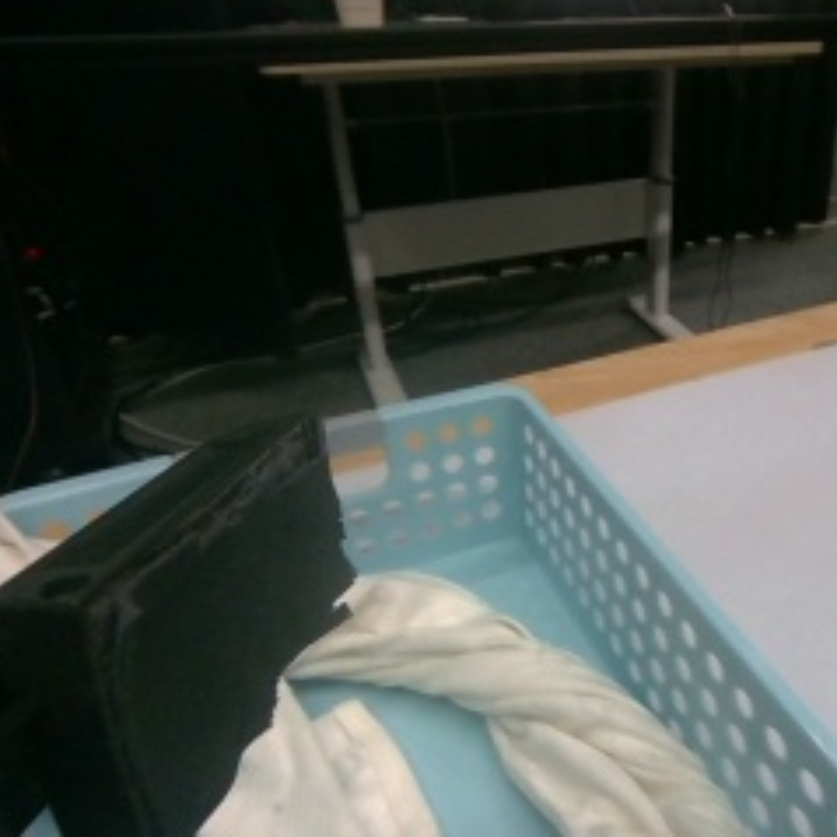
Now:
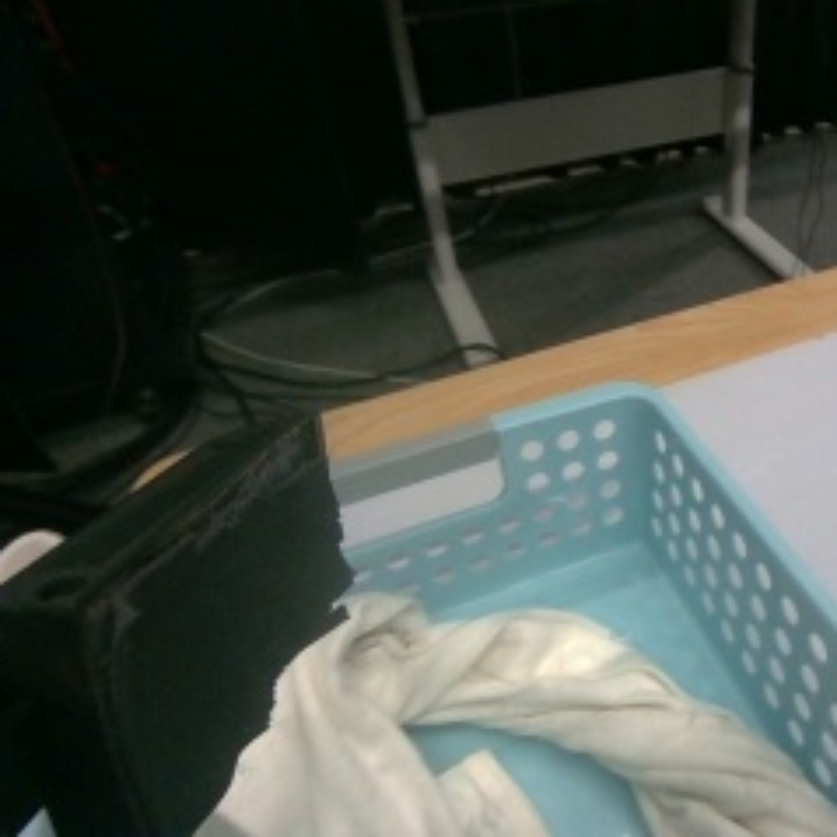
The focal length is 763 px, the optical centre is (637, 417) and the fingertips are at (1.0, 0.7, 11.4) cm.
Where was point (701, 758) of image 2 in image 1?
[543, 683]
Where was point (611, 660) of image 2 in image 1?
[475, 618]
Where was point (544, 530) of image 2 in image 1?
[426, 519]
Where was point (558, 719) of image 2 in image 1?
[421, 667]
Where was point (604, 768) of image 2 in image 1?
[461, 707]
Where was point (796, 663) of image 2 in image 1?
[650, 628]
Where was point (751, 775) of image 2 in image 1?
[586, 694]
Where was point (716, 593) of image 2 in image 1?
[587, 582]
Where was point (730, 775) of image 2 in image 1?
[567, 695]
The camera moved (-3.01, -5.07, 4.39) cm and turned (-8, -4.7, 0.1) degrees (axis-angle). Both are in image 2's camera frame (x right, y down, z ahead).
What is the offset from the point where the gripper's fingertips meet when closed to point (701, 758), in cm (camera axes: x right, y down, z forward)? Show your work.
Same point in image 1: (543, 683)
Lens distortion: small
Corrected for the turn = (543, 683) rotated by (8, 4.7, -0.1) degrees = (609, 567)
Parallax in y = 567 - 758 = -191 px
Pixels from centre = 567 - 417 = 150 px
Depth = (focal length · move down - pixels from centre · move ahead) / parallax = (763 · (-5.07) - 150 · 4.39) / (-191) = (-3868.41 - 658.5) / (-191) = -4526.91 / (-191) = 23.7 cm
Right of the camera = (x - centre x) · depth / focal length = (701 - 637) · 23.7 / 763 = 2.0 cm
Down from the camera = (y - centre y) · depth / focal length = (758 - 417) · 23.7 / 763 = 10.6 cm
Offset = (right, down, depth) - fingertips = (2.0, 10.6, 23.7) - (1.0, 0.7, 11.4) = (1.0, 9.9, 12.3) cm
Would the fingertips close on that exact spot? no
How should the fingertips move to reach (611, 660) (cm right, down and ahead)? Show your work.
Same point in image 1: (475, 618)
Lens distortion: small
Corrected for the turn = (475, 618) rotated by (8, 4.7, -0.1) degrees = (543, 506)
Parallax in y = 506 - 660 = -154 px
Pixels from centre = 506 - 417 = 89 px
Depth = (focal length · move down - pixels from centre · move ahead) / parallax = (763 · (-5.07) - 89 · 4.39) / (-154) = (-3868.41 - 390.71) / (-154) = -4259.12 / (-154) = 27.7 cm
Right of the camera = (x - centre x) · depth / focal length = (611 - 637) · 27.7 / 763 = -0.9 cm
Down from the camera = (y - centre y) · depth / focal length = (660 - 417) · 27.7 / 763 = 8.8 cm
Offset = (right, down, depth) - fingertips = (-0.9, 8.8, 27.7) - (1.0, 0.7, 11.4) = (-1.9, 8.1, 16.3) cm
Would the fingertips close on that exact spot? no
